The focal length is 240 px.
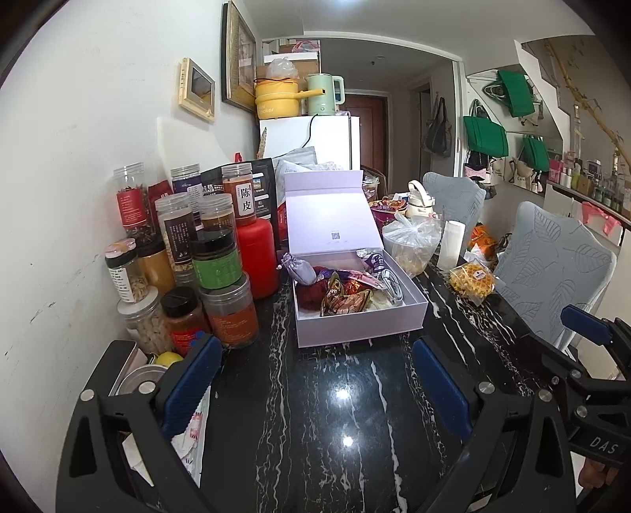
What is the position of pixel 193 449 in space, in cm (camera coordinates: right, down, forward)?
(-14.9, 22.4, 20.6)

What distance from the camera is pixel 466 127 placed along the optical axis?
1475 millimetres

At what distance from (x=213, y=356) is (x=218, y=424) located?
0.229 meters

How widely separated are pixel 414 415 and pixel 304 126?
1.212 m

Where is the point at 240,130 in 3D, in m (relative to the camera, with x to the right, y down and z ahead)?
(-0.349, -0.648, 0.984)

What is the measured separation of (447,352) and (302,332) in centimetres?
24.1

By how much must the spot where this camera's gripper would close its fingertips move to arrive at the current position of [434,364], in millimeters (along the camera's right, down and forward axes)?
(51, 6, -44)

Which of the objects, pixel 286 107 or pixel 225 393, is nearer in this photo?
pixel 225 393

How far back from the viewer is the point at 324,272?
1.568 feet

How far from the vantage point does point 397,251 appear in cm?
53.4

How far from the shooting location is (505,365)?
287 millimetres

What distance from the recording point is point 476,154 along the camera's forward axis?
5.252 feet

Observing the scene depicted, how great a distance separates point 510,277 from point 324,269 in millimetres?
643

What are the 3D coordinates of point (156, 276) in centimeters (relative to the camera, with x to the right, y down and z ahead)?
(-26.9, 1.7, 35.1)

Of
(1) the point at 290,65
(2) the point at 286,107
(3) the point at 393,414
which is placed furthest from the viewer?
(2) the point at 286,107

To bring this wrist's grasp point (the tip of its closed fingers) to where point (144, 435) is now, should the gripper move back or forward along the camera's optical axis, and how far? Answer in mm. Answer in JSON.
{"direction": "back", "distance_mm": 86}

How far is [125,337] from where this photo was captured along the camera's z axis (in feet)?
1.000

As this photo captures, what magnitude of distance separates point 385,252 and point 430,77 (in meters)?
2.701

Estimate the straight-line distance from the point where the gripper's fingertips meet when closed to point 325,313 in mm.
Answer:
297

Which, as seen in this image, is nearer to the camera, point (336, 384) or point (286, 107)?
point (336, 384)

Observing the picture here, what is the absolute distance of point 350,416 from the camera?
10.33 inches

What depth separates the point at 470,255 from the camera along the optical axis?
1682mm

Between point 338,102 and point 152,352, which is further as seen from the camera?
point 338,102

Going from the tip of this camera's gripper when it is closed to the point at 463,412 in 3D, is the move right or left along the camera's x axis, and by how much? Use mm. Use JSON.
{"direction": "right", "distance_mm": 51}

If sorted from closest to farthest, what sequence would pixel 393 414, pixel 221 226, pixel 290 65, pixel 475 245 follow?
1. pixel 393 414
2. pixel 221 226
3. pixel 290 65
4. pixel 475 245

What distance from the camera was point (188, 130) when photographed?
1.695ft

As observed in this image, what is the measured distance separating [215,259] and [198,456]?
0.262 m
